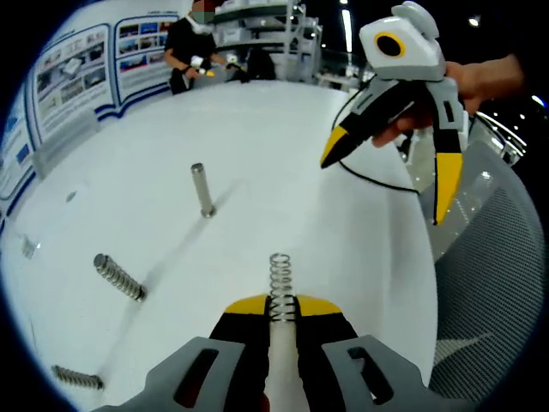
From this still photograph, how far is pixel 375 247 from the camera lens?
16.7cm

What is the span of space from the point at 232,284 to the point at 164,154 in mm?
281

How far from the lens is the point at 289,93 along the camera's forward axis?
768 millimetres

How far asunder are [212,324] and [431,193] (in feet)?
1.101

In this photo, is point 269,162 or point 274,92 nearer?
point 269,162

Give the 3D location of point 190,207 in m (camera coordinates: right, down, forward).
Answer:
(-0.099, -0.003, 0.192)

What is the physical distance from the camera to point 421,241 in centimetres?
17.3

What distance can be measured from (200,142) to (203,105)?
375 mm

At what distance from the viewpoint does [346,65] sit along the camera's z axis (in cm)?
339.8

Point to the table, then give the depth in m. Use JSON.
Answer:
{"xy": [257, 137], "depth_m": 0.332}

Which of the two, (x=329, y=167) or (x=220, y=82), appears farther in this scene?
(x=220, y=82)

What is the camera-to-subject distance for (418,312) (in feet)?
0.372

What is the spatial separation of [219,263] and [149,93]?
2459 millimetres

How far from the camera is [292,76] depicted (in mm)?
2008

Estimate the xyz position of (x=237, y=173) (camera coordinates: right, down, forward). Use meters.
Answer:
(-0.055, -0.050, 0.241)

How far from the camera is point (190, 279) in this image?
0.133 meters

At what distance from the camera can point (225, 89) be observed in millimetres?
867

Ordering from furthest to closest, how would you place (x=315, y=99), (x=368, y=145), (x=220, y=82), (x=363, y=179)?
(x=220, y=82), (x=315, y=99), (x=368, y=145), (x=363, y=179)
